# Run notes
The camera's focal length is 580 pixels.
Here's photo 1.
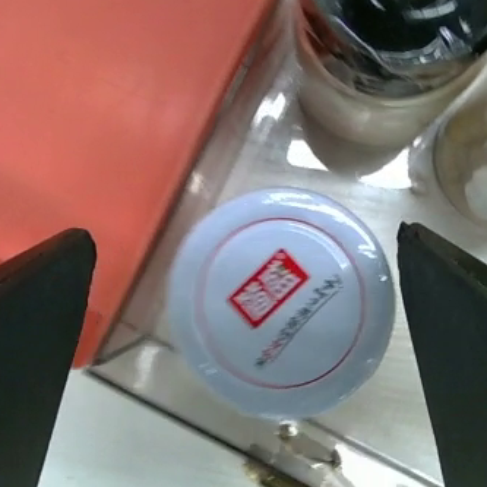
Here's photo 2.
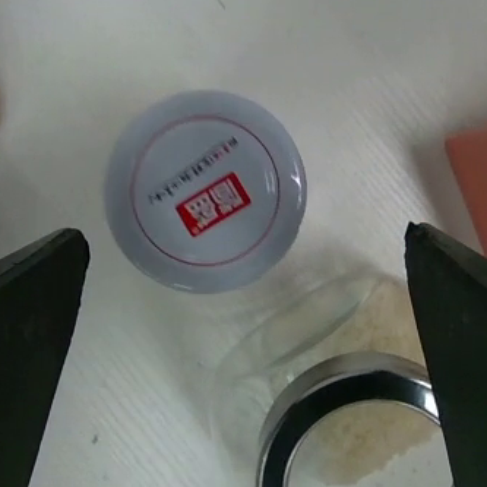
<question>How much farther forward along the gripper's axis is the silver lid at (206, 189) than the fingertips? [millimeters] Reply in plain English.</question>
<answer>The approach depth from the fingertips to the silver lid at (206, 189) is about 24 mm.</answer>
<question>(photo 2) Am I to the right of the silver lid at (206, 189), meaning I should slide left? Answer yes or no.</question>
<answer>yes</answer>
